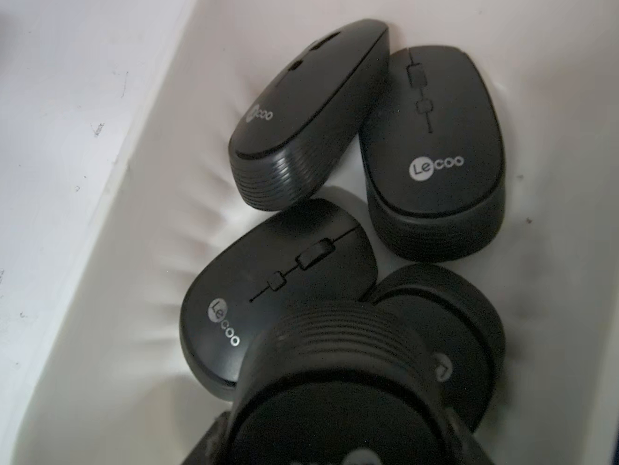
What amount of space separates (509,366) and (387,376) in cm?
7.0

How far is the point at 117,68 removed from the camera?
0.231 metres

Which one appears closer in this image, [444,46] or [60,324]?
[60,324]

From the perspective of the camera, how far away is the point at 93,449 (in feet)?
0.409

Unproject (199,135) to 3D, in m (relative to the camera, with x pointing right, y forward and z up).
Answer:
(-0.047, 0.144, 0.039)

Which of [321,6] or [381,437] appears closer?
[381,437]

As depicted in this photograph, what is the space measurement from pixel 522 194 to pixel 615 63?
5.3cm

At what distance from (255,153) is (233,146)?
0.019 meters

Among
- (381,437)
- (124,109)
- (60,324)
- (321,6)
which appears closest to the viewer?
(381,437)

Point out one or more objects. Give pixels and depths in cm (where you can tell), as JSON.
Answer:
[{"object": "white bin", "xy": [118, 242], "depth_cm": 12.2}, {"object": "black mouse", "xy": [328, 398]}]

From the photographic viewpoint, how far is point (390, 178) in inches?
5.04

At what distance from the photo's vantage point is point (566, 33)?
0.110 metres

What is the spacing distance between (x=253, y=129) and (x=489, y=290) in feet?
0.393

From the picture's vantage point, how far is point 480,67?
14.3 centimetres

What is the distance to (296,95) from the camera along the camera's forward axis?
13.3 centimetres

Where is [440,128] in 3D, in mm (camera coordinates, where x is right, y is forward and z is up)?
(53, 125, 39)

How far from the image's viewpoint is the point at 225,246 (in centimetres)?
17.3

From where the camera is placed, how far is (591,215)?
88 millimetres
